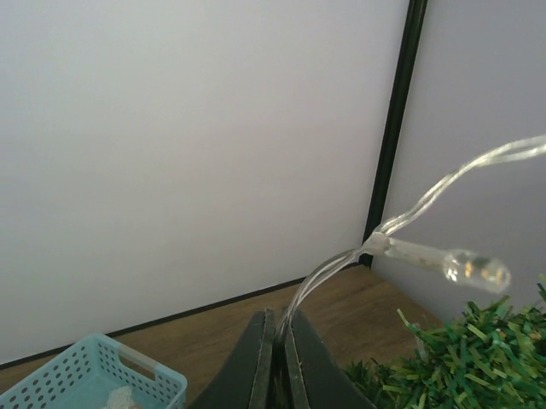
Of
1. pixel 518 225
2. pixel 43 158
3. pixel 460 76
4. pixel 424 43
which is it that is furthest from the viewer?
pixel 424 43

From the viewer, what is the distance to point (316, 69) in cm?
70.9

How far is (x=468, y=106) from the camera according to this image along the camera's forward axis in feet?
2.33

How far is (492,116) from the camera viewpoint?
672mm

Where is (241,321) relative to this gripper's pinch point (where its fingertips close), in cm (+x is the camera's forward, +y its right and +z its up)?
(65.0, -7.8, -22.0)

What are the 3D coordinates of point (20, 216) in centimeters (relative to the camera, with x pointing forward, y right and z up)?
(53.8, -41.6, -1.5)

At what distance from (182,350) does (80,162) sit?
0.39 metres

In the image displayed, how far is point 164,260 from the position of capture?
700 millimetres

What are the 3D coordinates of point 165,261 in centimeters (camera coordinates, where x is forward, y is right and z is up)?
(70.3, -23.3, -11.3)

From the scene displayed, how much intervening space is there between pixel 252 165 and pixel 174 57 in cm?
25.9

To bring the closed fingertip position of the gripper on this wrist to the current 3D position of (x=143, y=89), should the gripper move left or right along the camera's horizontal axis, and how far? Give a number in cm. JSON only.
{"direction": "left", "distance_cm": 22.4}

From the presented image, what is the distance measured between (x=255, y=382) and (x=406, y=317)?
81.2 centimetres

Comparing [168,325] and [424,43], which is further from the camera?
[424,43]

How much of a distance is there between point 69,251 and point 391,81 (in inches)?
31.57

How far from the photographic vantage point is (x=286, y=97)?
69.9 cm

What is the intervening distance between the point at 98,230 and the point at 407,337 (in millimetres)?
661

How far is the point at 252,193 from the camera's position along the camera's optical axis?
2.454 ft

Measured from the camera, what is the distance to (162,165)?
2.047 feet

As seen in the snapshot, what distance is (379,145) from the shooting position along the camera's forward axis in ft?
2.93

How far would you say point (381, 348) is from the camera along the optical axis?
681 millimetres

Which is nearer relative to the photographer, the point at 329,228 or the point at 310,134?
the point at 310,134

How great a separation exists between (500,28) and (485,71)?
0.08 m

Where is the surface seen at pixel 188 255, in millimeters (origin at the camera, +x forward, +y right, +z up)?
(724, -191, -104)

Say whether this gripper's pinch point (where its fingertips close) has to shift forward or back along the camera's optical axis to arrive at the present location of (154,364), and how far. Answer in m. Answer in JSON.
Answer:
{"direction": "forward", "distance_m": 0.412}

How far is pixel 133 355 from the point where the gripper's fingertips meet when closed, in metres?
0.52

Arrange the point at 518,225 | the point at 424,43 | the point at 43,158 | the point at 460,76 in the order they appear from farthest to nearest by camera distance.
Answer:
the point at 424,43
the point at 460,76
the point at 518,225
the point at 43,158

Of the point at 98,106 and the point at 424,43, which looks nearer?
the point at 98,106
